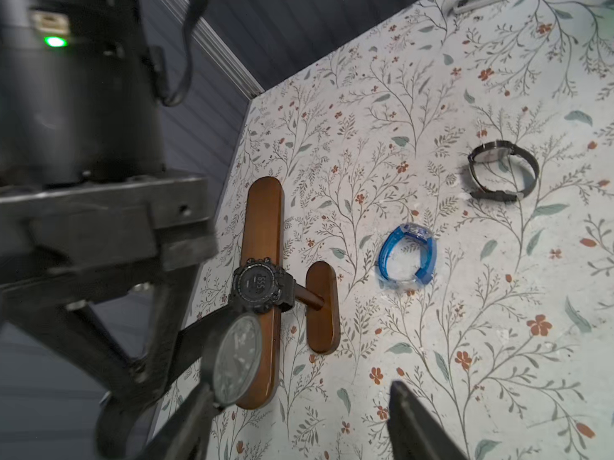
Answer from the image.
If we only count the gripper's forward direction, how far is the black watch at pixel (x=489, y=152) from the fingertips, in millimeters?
280
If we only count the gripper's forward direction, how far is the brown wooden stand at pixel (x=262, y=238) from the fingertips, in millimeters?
222
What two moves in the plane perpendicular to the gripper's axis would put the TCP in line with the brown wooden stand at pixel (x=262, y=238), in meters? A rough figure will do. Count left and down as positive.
[+0.04, +0.06]
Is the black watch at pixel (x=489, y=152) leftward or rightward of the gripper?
right
